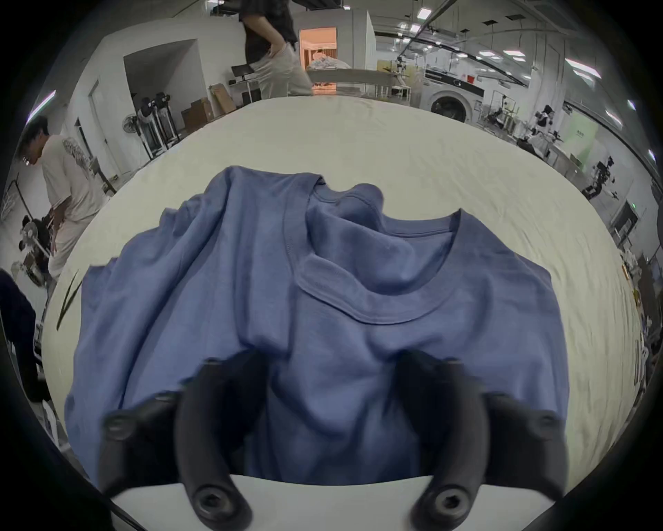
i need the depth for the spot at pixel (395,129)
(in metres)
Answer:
In camera coordinates, the spot at pixel (395,129) has a depth of 0.318 meters.
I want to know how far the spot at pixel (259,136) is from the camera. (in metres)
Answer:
The camera sees the spot at pixel (259,136) at a depth of 0.289 meters.
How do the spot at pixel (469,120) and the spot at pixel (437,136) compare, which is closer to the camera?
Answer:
Between the spot at pixel (469,120) and the spot at pixel (437,136), the lens is nearest to the spot at pixel (437,136).
